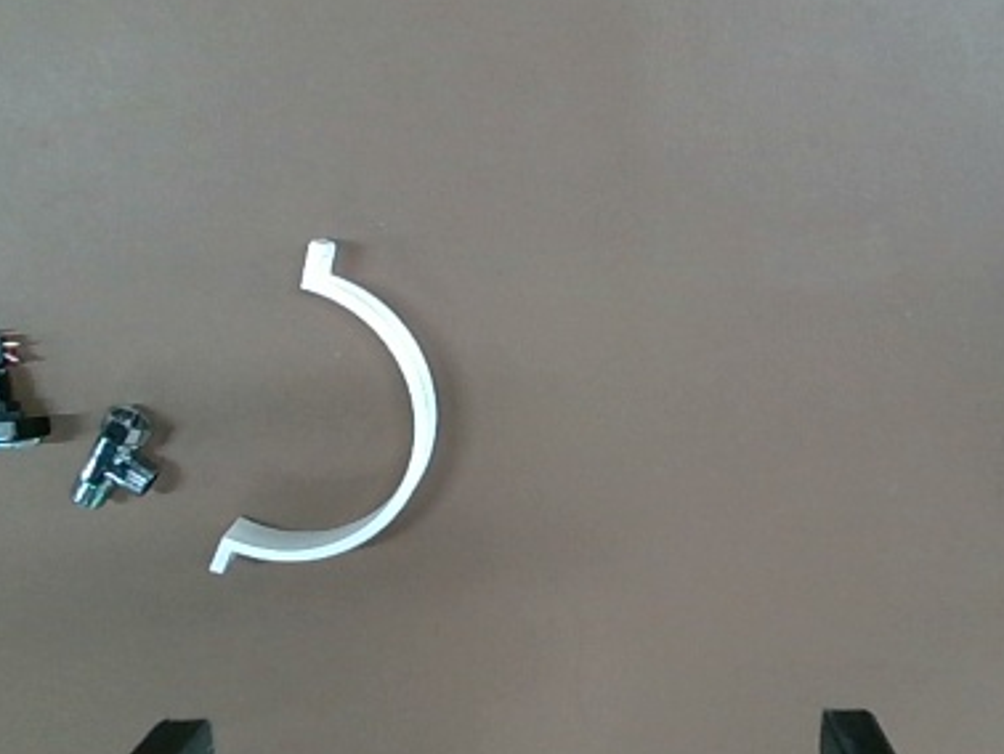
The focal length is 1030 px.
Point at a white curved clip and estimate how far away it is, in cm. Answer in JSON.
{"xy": [256, 540], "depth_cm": 56.6}
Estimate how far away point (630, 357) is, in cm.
55.1
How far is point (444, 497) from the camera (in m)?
0.57
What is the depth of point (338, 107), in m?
0.54
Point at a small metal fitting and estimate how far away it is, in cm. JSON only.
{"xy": [115, 465], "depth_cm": 56.0}
